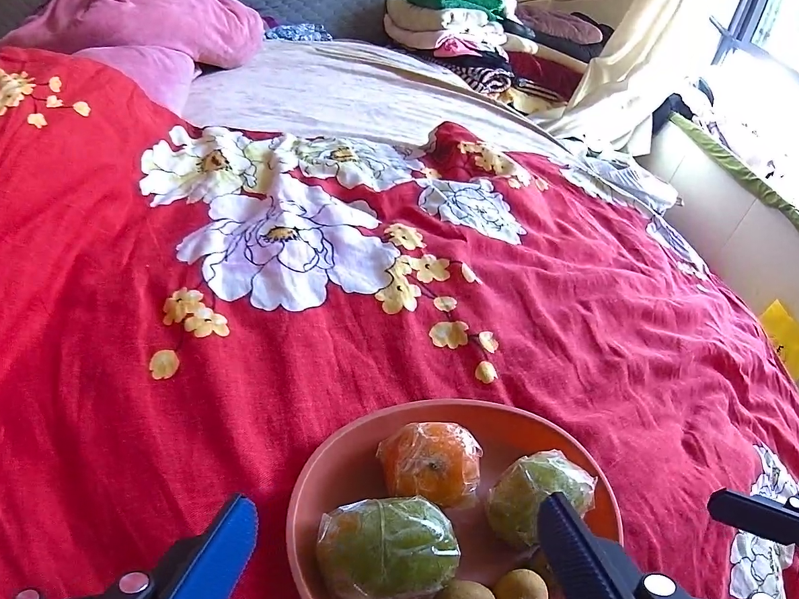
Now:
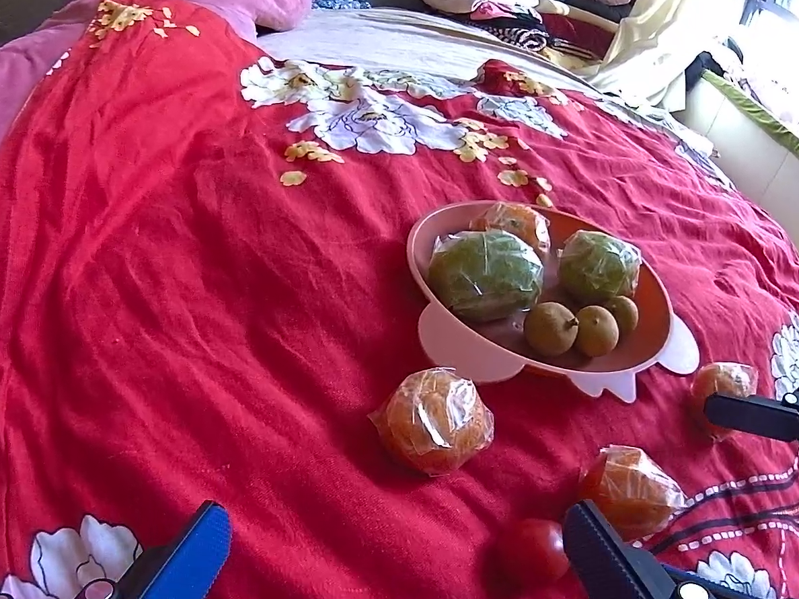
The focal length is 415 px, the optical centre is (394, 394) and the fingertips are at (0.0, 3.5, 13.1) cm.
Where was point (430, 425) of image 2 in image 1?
out of view
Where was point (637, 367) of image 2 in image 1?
out of view
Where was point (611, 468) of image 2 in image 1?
out of view
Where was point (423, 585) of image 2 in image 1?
out of view
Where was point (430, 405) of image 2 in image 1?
out of view
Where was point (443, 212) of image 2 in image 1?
[343, 437]
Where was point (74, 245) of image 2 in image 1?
out of view
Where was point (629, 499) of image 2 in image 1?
out of view
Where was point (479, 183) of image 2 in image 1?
[402, 353]
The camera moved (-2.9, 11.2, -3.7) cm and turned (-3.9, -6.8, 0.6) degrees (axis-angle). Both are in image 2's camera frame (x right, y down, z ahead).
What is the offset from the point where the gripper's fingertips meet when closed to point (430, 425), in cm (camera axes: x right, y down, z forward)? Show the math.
Match in image 1: out of view, so can't triangulate
Depth by eye ≈ 13.8 cm
Right of the camera = (x − centre x) × depth ÷ focal length = (430 − 394) × 13.8 ÷ 415 = 1.2 cm
Down from the camera = (y − centre y) × depth ÷ focal length = (425 − 394) × 13.8 ÷ 415 = 1.0 cm
Offset = (right, down, depth) − fingertips = (1.2, 1.0, 13.8) − (0.0, 3.5, 13.1) = (1.2, -2.5, 0.7) cm
Would closing now pinch that exact spot? no
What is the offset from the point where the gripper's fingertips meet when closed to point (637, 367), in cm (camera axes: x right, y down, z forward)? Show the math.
Match in image 1: out of view, so can't triangulate
Depth by eye ≈ 17.1 cm
Right of the camera ≈ 11.5 cm
Down from the camera ≈ -1.3 cm
Offset = (right, down, depth) − fingertips = (11.5, -1.3, 17.1) − (0.0, 3.5, 13.1) = (11.5, -4.8, 4.0) cm
Would closing now pinch that exact spot? no
